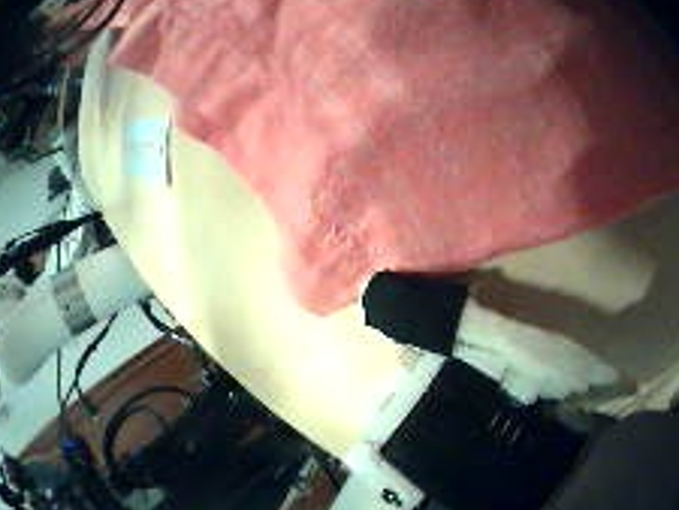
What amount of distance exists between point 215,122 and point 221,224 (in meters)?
0.043

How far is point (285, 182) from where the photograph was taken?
0.232ft

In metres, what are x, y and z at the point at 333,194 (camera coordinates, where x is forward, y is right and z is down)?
(0.064, -0.002, -0.017)

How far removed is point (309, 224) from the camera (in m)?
0.071

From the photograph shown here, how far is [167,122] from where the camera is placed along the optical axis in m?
0.094

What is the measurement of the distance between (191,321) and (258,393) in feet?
0.268

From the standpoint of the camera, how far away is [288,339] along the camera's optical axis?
0.326 ft

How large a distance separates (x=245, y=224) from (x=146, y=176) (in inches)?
4.41

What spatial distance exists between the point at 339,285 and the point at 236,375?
5.68 inches

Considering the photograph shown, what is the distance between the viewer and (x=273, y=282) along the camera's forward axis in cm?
9.0

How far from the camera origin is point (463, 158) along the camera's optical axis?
0.046 meters

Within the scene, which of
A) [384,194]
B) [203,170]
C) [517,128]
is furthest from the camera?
[203,170]

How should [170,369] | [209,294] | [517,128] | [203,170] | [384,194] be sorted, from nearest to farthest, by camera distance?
[517,128]
[384,194]
[203,170]
[209,294]
[170,369]

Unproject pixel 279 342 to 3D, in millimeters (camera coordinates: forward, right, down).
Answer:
(105, -30, 43)

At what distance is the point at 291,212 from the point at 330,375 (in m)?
0.072

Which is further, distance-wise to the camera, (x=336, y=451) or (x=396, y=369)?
(x=336, y=451)

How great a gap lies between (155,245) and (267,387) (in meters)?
0.140

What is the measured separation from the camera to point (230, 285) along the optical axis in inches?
4.25

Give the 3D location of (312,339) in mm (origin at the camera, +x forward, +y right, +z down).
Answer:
(91, -12, 35)

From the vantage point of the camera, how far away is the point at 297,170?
6.7cm

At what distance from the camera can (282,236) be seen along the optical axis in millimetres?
79

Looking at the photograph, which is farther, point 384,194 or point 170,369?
point 170,369

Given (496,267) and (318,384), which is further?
(318,384)
